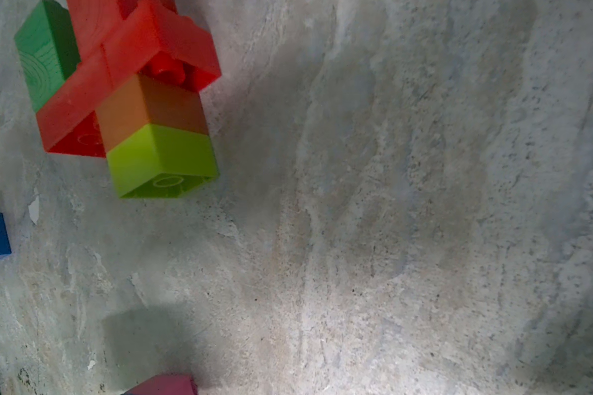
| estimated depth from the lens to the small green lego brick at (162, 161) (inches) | 5 |
